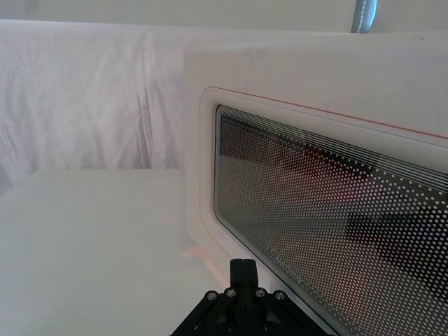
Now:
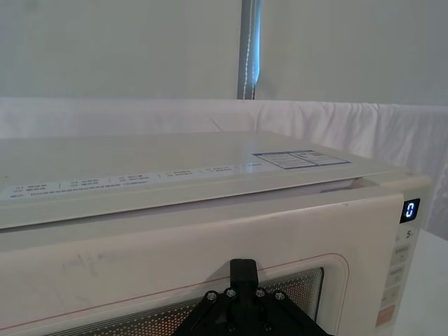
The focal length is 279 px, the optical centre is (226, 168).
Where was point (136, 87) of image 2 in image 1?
[263, 29]
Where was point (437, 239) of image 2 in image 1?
out of view
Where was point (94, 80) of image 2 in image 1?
[233, 23]
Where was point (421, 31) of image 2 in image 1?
out of view
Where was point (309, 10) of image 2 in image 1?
out of view
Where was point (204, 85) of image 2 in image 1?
[321, 28]
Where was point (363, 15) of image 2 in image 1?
out of view
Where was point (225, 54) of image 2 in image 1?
out of view
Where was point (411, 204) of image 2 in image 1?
out of view
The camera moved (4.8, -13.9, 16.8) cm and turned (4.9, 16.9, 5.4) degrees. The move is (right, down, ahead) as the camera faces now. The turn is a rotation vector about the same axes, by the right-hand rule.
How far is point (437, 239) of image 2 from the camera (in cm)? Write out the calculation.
In image 1: out of view, so can't triangulate
Depth by eye ~ 66.9 cm
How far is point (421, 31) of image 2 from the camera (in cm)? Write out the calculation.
In image 1: out of view, so can't triangulate
Depth by eye ~ 100.4 cm
